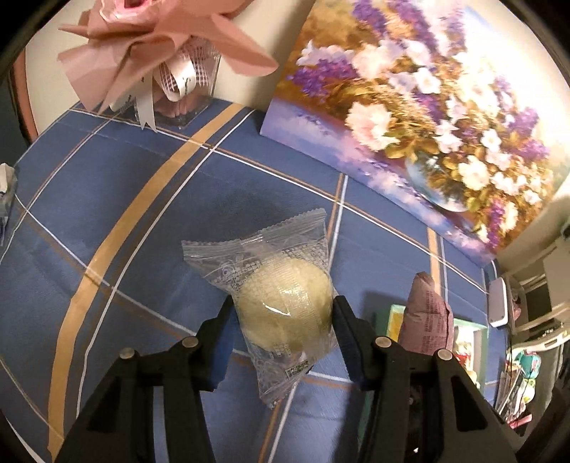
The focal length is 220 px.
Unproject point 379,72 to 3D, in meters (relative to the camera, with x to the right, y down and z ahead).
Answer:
(0.130, -0.233, 0.206)

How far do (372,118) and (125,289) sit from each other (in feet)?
1.22

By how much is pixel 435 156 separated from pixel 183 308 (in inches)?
15.50

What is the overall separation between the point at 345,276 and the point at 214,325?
0.19 meters

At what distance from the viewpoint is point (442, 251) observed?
1.115 ft

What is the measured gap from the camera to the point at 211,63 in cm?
19.7

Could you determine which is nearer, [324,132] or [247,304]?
[247,304]

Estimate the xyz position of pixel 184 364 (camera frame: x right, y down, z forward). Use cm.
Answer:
(-3.4, 4.1, 6.0)

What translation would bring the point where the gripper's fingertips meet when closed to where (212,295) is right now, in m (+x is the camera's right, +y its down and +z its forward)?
(-0.066, 0.013, 0.062)

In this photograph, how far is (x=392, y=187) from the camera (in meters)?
0.33

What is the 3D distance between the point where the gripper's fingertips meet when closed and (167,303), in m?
0.12

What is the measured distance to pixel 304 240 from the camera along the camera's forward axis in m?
0.11

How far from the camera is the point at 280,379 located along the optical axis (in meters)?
0.10

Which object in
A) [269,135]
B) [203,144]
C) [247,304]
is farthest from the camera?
[269,135]

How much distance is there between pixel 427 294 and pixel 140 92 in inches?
14.50

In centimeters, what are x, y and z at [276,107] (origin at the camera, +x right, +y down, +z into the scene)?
(-1.1, -20.7, 28.3)

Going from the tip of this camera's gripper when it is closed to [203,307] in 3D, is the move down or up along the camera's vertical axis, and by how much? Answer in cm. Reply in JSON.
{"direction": "down", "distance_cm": 2.3}

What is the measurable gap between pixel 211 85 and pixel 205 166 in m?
0.18

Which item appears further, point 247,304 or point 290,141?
point 290,141

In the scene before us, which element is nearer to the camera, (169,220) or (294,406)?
(294,406)

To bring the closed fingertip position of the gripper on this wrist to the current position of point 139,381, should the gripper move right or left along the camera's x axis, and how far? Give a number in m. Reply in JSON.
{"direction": "left", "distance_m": 0.050}

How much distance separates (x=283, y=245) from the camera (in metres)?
0.11

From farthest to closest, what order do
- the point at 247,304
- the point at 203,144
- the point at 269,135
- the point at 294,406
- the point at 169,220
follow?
the point at 269,135 → the point at 203,144 → the point at 169,220 → the point at 294,406 → the point at 247,304

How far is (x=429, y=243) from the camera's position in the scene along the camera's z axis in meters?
0.33

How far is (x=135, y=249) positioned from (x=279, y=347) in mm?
179

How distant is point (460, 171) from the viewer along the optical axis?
0.26 meters

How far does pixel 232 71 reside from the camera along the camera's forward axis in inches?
11.84
